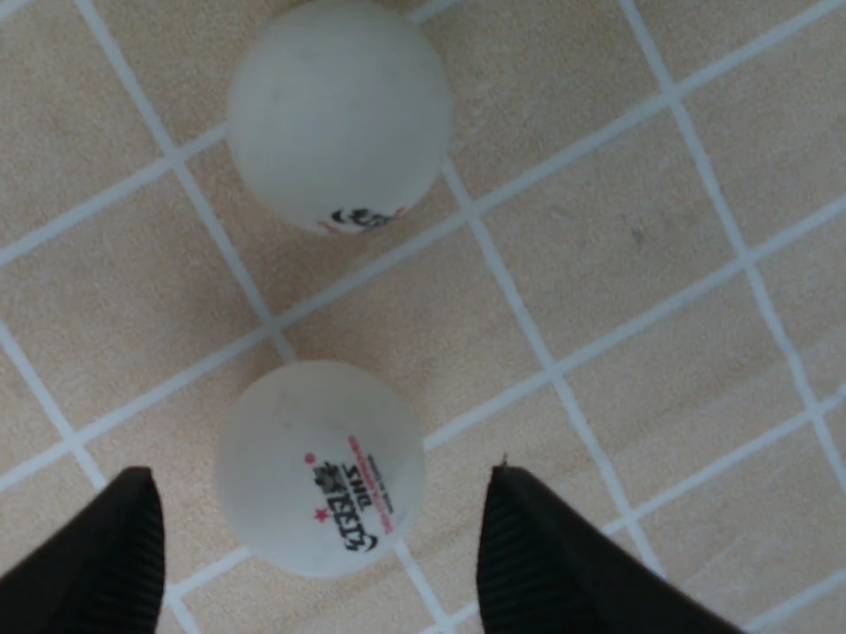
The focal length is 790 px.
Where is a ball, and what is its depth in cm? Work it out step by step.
Position in the image: (341, 98)
Edge pixels: (227, 117), (452, 117)
Span in the image = 452 - 227 = 225 px
True span ≈ 3.8 cm
Distance from the camera = focal length · true span / span in the image = 790 · 3.8 / 225 = 13.3 cm
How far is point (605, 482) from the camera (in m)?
0.18
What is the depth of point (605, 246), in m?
0.17
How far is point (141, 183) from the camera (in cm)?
16.3
